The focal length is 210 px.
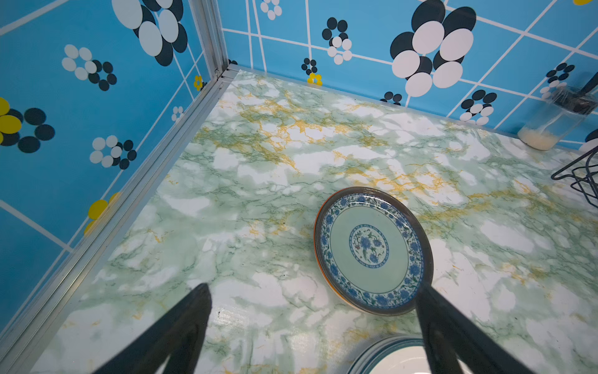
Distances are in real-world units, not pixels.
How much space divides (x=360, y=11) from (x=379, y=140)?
23.1 centimetres

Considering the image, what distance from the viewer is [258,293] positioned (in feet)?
0.84

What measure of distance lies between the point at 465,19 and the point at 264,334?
0.56 m

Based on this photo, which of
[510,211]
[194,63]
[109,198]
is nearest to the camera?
[109,198]

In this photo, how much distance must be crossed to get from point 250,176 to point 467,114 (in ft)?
1.71

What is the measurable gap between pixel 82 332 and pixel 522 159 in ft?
2.46

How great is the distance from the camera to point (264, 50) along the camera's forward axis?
0.48 meters

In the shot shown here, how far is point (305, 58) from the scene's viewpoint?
18.94 inches

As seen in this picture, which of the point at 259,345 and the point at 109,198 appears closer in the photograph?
the point at 259,345

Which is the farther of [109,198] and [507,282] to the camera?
[109,198]

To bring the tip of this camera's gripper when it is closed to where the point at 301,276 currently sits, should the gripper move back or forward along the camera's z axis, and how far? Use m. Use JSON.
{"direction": "forward", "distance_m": 0.177}

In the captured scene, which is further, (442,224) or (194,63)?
(194,63)

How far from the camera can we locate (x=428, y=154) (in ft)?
1.37

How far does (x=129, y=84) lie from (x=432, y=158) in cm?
54.0

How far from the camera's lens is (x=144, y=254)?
263 mm

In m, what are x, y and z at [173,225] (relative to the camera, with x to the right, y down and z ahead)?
(-0.185, 0.064, 0.286)

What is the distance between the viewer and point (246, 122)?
405 millimetres

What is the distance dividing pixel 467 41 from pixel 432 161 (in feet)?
0.73

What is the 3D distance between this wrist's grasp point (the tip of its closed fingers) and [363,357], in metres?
0.19

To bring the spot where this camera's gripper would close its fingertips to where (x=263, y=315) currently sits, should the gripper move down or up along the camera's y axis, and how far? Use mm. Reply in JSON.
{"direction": "down", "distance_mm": 103}

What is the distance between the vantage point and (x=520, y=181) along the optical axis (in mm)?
410

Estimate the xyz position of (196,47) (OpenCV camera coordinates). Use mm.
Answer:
(-244, -261, 453)

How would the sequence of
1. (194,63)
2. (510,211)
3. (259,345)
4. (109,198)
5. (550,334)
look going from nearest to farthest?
1. (259,345)
2. (550,334)
3. (109,198)
4. (510,211)
5. (194,63)

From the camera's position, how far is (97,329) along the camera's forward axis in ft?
0.72

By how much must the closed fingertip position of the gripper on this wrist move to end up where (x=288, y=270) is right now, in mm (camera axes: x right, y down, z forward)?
(-27, 65, 178)

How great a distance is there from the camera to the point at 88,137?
282 mm

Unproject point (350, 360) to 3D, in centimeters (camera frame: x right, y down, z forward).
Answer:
(4.6, 19.3, 23.3)
